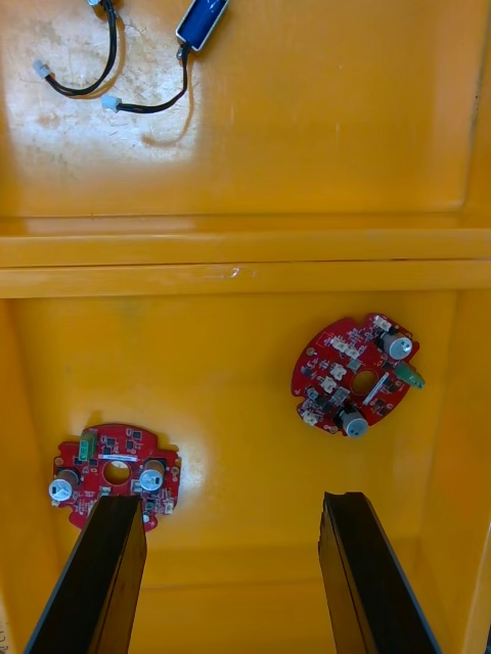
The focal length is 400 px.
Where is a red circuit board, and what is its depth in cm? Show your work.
Pixel: (133, 448)
Endpoints: (54, 474), (179, 479)
Span in pixels = √((179 − 54)² + (479 − 474)²) = 125 px
Actual span ≈ 9.1 cm
Distance from the camera = focal length × actual span ÷ span in pixels = 400 × 9.1 ÷ 125 = 29.1 cm
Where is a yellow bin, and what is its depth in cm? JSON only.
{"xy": [189, 276], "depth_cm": 19.6}
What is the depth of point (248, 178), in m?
0.245
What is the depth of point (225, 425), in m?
0.292
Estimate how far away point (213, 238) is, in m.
0.192
